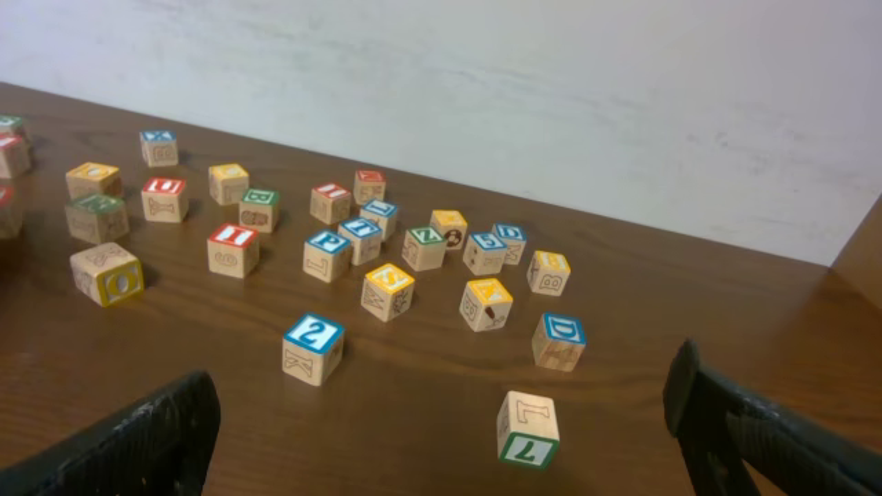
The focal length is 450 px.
If the photo were flipped upside down, which of the yellow-faced cube @ column 387, row 290 or the green-lettered cube @ column 528, row 436 would end up nearer the top edge?
1. the green-lettered cube 2. the yellow-faced cube
1. the green-lettered cube
Imagine a barrier running down the left edge of the frame. Which would be nearer to it sideways, the green-lettered cube @ column 528, row 436 or the yellow-faced cube @ column 387, row 290?
1. the green-lettered cube 2. the yellow-faced cube
2. the yellow-faced cube
The arm sets a ruler down so it separates the yellow-faced cube @ column 387, row 290 from the green-lettered cube @ column 528, row 436. Which side of the ruler is the yellow-faced cube @ column 387, row 290 on in the image, right or left?
1. right 2. left
2. left
If you scatter-plot the objects' pixel coordinates on matplotlib's default y-up axes without inverting them, which of the green-lettered cube @ column 528, row 436 or the yellow-faced cube @ column 387, row 290 is plotted lower?
1. the yellow-faced cube 2. the green-lettered cube
1. the yellow-faced cube
